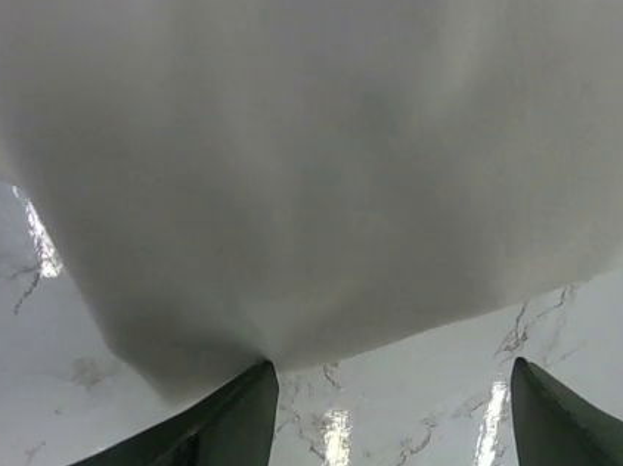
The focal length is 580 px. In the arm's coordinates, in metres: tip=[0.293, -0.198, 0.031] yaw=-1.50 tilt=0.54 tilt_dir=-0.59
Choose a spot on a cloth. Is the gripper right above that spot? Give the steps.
Cloth: at (291, 157)
Spot straight below the gripper: (364, 337)
Gap right in the picture: about -0.017 m
Gap up in the picture: about 0.053 m
Picture right, in the arm's axes = (cos(yaw), sin(yaw)) = (cos(-1.50), sin(-1.50)) = (0.071, -0.997)
Picture up, in the arm's axes = (-sin(yaw), cos(yaw)) = (0.997, 0.071)
Move = gap right * picture right + gap up * picture up = -0.017 * (0.071, -0.997) + 0.053 * (0.997, 0.071) = (0.052, 0.021) m
Target = tip + move = (0.293, -0.198) + (0.052, 0.021) = (0.345, -0.177) m
Distance to move = sqrt(0.052^2 + 0.021^2) = 0.056 m
Lined up (within 0.02 m)? 0.056 >= 0.02, so no
